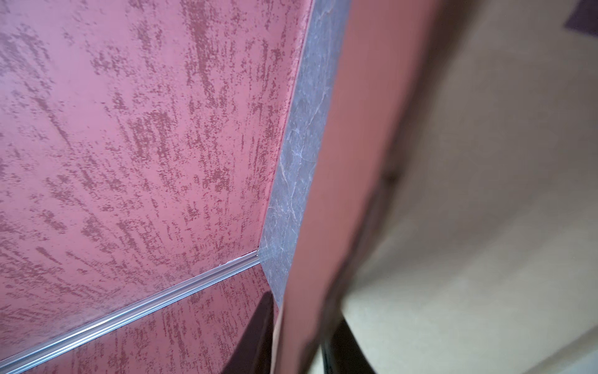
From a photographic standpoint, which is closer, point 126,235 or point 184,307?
point 126,235

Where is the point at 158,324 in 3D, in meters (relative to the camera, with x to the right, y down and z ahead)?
(-0.397, 0.388, 0.606)

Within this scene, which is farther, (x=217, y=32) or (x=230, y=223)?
(x=230, y=223)

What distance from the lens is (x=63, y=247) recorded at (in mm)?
338

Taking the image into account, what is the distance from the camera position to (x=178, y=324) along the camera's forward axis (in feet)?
2.03

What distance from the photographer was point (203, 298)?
0.67 m

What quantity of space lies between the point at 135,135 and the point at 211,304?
583mm

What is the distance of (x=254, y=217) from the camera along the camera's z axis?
23.64 inches

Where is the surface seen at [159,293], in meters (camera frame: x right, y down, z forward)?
(-0.407, 0.315, 0.629)

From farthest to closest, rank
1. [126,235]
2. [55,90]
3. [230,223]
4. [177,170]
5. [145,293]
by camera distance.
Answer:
[145,293], [230,223], [126,235], [177,170], [55,90]

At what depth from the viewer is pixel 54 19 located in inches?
6.82

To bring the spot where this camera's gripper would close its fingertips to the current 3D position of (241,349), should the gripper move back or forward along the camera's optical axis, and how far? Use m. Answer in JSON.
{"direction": "back", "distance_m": 0.030}

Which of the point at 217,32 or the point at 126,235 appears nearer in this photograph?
the point at 217,32

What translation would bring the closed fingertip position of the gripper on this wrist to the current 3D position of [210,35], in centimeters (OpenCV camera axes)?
(-9.5, -20.4, 14.2)

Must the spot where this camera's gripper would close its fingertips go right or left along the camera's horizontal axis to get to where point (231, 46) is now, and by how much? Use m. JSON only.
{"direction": "left", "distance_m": 0.077}

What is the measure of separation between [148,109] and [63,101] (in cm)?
7.1

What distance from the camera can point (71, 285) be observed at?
0.41 m

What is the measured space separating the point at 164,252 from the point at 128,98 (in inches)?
14.61

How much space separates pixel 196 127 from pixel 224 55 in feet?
0.34

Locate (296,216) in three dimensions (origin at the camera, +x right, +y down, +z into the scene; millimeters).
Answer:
(2, 62, 401)

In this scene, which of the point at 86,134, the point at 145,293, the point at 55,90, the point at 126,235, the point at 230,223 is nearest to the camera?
the point at 55,90

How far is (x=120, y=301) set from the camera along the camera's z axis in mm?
554

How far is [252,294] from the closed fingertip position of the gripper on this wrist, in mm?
703

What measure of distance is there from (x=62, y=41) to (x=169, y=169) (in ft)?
0.59

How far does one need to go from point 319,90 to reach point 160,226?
389mm

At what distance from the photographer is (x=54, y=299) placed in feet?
1.36

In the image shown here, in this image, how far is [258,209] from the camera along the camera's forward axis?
582mm
